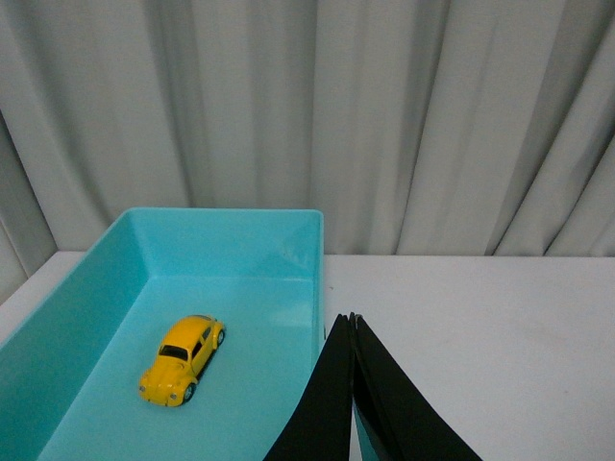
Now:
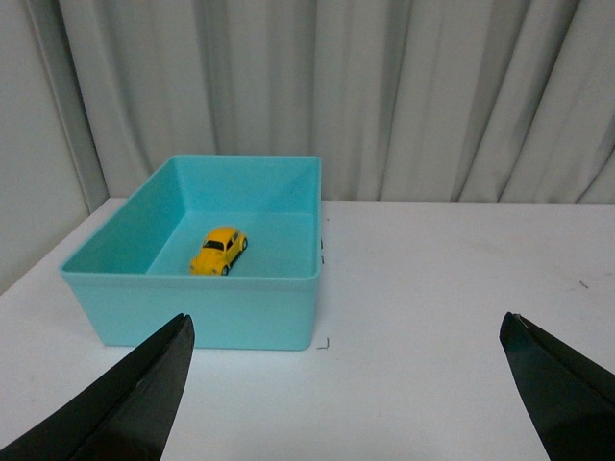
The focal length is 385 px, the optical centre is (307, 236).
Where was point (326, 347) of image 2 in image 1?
hidden
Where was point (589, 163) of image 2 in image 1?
out of view
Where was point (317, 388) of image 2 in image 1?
hidden
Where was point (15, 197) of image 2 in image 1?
out of view
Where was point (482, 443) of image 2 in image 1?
out of view
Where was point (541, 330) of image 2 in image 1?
on the gripper
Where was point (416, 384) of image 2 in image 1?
hidden
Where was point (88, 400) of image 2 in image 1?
on the gripper
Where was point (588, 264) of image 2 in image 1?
out of view
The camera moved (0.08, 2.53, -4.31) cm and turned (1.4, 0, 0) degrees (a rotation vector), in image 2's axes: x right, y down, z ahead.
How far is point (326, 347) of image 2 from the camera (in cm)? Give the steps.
Match in image 1: hidden, so can't triangulate
Estimated depth ≈ 42.4 cm
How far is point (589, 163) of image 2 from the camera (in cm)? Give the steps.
Match in image 1: out of view, so can't triangulate
Estimated depth ≈ 62.4 cm
